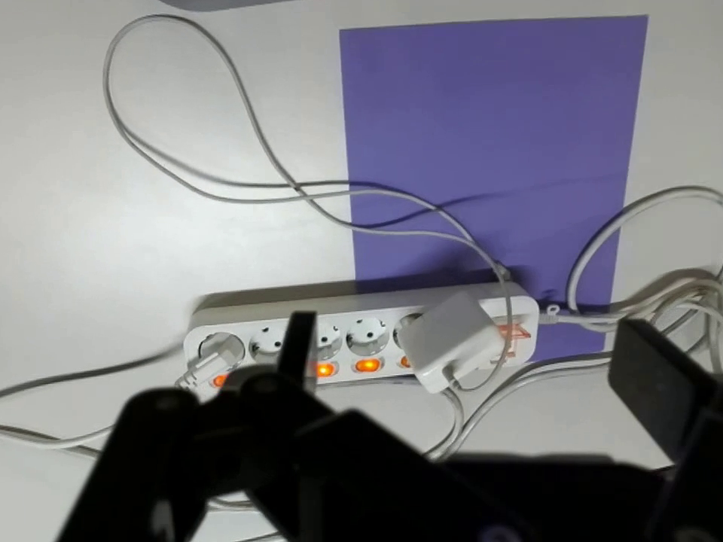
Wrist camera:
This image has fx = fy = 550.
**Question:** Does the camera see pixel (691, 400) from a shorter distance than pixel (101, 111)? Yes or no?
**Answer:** Yes.

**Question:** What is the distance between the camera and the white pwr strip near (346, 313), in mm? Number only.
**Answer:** 472

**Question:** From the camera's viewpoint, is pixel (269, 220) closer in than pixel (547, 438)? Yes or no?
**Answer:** Yes.

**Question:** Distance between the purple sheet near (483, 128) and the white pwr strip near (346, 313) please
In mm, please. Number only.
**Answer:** 199

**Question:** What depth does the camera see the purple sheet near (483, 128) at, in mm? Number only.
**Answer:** 479

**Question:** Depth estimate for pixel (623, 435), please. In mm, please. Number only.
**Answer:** 645

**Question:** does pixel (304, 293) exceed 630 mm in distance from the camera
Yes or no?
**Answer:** No.

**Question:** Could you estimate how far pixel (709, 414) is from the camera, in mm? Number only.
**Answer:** 100

